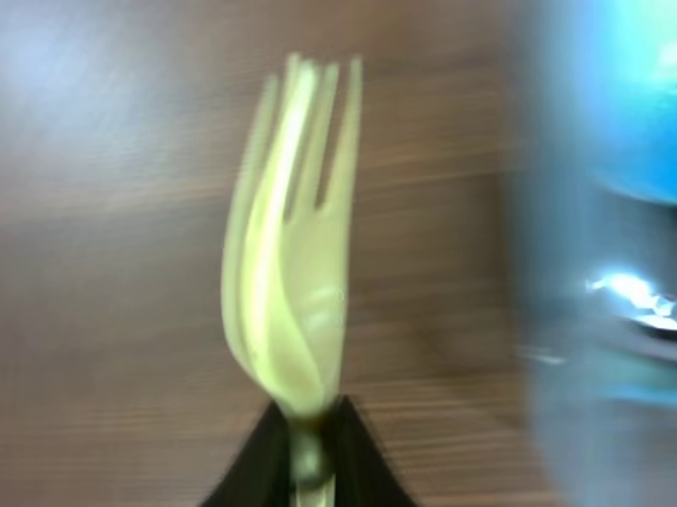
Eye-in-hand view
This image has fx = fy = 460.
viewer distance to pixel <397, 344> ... 263 millimeters
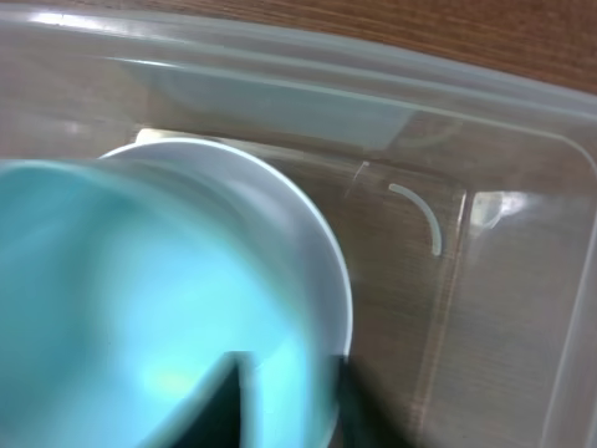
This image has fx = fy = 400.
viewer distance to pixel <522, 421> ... 191 millimeters
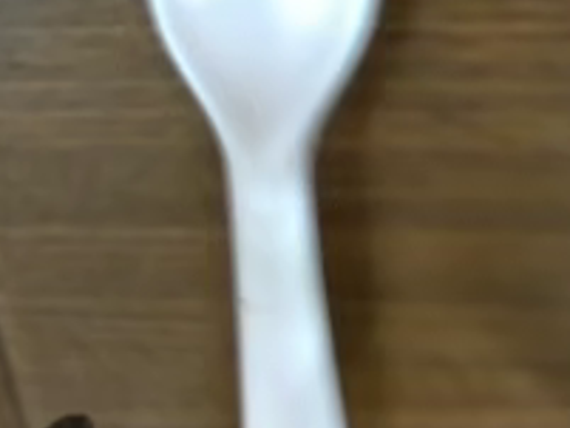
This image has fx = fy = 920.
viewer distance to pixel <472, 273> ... 147 millimeters
